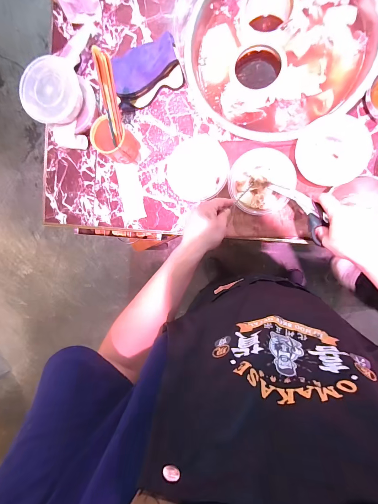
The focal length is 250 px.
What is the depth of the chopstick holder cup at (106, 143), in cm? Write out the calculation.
Endpoints: (91, 126), (139, 158)
True size ≈ 13.6 cm
Size in the image = sqrt((139 - 91)^2 + (158 - 126)^2) = 58 px
Depth = focal length * true size / size in the image = 250 * 13.6 / 58 = 58.6 cm
